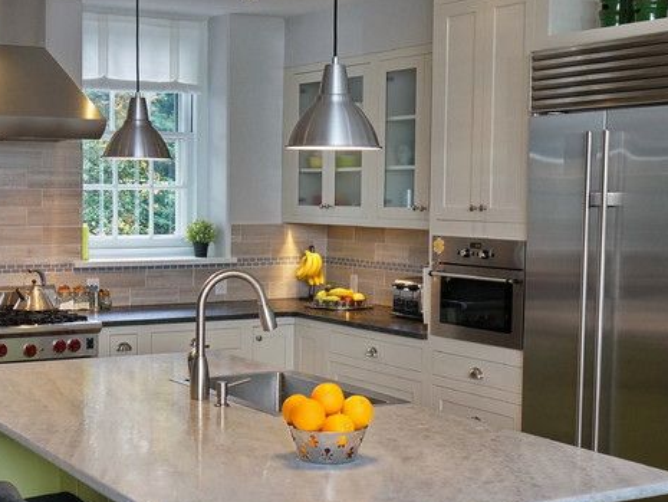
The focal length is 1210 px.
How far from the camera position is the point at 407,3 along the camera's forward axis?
6.28 m

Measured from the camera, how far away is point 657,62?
4.57 m

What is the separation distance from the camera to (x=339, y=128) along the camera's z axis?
3287mm

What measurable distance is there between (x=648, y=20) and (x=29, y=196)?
132 inches

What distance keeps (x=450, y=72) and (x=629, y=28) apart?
111 cm

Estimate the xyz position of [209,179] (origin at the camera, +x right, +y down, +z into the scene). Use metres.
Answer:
(-0.75, -0.43, 7.28)

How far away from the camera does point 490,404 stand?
5.39m

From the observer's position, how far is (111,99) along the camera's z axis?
6.99 meters

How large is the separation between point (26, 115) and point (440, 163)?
201cm

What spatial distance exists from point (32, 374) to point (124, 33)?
10.9ft

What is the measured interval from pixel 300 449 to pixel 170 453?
0.33 metres

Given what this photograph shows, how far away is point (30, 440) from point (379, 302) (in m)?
4.09

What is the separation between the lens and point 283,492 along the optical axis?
266cm

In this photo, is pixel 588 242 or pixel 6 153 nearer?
pixel 588 242

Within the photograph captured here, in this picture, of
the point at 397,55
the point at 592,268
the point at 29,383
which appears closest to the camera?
the point at 29,383

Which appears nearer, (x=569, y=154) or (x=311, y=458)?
(x=311, y=458)

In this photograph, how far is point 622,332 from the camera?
4717 millimetres

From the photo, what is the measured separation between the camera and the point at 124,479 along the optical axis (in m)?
2.70

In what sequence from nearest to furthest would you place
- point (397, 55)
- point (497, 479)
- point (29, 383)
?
1. point (497, 479)
2. point (29, 383)
3. point (397, 55)

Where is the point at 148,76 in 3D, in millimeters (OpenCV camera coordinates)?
(-1080, -1013, 7037)

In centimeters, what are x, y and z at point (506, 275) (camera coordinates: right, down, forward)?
(73, 11, 528)

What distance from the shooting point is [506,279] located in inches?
208
